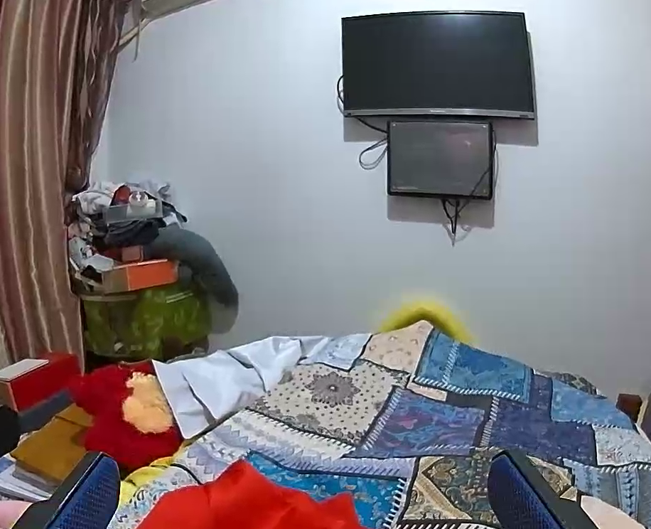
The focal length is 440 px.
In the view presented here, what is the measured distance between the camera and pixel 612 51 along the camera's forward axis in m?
1.306

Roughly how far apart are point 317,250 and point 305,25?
1.013 m

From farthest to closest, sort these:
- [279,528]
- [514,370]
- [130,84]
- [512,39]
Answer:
[130,84] > [512,39] > [514,370] > [279,528]

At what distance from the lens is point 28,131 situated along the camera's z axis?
1559mm

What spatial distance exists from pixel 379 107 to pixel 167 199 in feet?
3.555

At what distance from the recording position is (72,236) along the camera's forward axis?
1837 millimetres

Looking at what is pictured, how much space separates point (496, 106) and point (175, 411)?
1443mm

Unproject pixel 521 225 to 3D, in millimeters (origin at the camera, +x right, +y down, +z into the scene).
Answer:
(739, -165, 1537)

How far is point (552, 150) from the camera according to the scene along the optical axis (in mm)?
1459

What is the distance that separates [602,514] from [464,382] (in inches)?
18.52

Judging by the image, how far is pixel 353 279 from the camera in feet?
5.901

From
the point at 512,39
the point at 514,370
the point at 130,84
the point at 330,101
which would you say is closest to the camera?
the point at 514,370

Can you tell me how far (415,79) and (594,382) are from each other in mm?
1372

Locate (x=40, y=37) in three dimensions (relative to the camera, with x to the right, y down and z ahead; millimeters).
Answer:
(-1328, -1154, 1564)

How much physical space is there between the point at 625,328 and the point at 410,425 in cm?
123.2

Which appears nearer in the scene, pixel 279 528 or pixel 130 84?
pixel 279 528

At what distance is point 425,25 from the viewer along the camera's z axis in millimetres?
1499

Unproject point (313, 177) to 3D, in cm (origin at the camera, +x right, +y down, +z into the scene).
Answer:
(-4.7, -36.5, 180.5)

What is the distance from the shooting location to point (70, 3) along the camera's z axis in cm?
169.7

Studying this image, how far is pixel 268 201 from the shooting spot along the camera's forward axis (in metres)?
1.883

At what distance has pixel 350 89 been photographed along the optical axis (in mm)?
1636

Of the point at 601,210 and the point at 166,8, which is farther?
the point at 166,8
